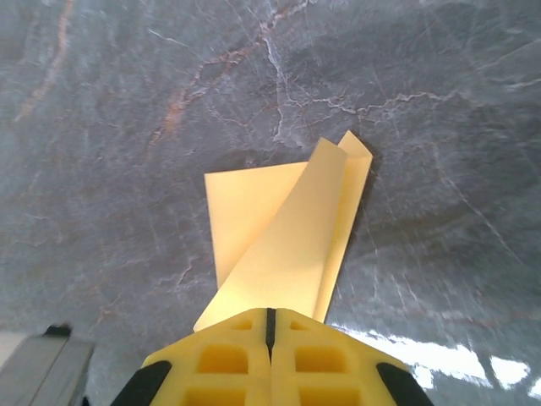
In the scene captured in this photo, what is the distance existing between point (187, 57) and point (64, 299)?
21.8 cm

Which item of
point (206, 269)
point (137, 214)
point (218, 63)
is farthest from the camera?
point (137, 214)

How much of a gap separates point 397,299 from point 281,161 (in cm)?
6.6

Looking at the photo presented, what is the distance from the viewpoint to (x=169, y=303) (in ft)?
0.60

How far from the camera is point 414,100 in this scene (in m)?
0.10

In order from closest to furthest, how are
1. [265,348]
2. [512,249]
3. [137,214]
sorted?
[265,348] < [512,249] < [137,214]

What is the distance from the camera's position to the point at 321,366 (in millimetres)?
73

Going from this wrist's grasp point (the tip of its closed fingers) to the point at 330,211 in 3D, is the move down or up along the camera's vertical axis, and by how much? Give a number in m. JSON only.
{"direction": "up", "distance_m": 0.031}

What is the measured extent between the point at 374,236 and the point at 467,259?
29mm

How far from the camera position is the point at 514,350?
9.7 centimetres

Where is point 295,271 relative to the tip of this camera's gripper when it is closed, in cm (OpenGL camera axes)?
(0.7, 0.9, -2.7)

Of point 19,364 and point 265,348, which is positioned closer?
point 265,348

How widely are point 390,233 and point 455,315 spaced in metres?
0.03

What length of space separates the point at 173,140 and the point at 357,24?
9.9 centimetres

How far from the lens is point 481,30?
0.296 ft

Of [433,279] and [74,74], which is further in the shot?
[74,74]

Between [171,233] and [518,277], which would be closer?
[518,277]

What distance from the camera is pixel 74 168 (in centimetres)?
22.0

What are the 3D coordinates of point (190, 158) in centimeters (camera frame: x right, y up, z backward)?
(-4.0, 2.0, -15.9)

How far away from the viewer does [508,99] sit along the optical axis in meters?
0.09

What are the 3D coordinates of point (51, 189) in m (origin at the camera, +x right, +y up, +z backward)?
(-0.165, 0.008, -0.243)

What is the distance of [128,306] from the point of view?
20.8cm

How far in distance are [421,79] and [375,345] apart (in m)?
0.09

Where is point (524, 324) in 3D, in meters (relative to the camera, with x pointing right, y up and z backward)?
(0.072, -0.036, -0.095)

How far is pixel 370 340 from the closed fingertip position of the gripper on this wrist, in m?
0.05

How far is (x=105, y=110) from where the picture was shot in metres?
0.19

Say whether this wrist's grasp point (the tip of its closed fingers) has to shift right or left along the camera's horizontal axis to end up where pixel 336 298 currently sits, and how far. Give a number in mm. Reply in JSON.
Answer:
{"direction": "right", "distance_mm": 24}
